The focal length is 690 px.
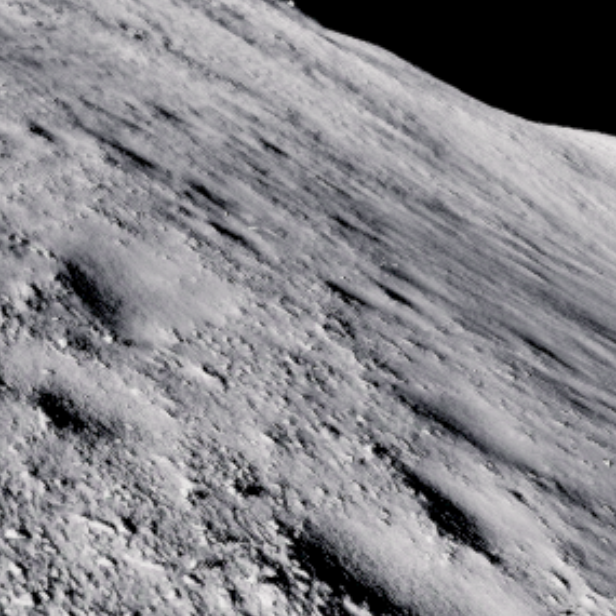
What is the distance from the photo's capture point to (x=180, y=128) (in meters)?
12.3

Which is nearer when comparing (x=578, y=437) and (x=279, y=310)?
(x=279, y=310)

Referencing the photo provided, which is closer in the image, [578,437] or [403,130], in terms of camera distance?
[578,437]

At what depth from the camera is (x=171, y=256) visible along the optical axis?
5347 millimetres

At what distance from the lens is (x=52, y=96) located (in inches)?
375

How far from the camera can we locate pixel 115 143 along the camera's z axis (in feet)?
27.6

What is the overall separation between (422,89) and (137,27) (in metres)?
30.7

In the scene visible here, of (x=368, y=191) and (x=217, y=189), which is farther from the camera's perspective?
(x=368, y=191)

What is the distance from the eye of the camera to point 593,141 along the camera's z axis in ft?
208

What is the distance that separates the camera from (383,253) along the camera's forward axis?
9.72 m

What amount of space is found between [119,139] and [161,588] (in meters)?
7.51

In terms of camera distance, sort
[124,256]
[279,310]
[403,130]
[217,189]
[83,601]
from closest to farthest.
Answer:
[83,601]
[124,256]
[279,310]
[217,189]
[403,130]

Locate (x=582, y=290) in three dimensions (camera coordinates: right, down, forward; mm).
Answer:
(5885, -260, 16989)

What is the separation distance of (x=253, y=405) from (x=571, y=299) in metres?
12.4

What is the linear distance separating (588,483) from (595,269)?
62.7 feet

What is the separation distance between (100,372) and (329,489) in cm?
126

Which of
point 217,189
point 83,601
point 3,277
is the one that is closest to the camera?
point 83,601

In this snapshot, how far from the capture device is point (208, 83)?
21220 millimetres

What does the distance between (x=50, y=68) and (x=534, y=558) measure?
11.4 meters

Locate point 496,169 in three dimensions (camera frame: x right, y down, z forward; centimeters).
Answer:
(871, -650, 3719)

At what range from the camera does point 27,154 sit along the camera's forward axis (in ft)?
20.2

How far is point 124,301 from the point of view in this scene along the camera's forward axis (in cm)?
419

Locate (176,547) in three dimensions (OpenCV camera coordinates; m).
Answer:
(-0.49, 0.89, 2.45)
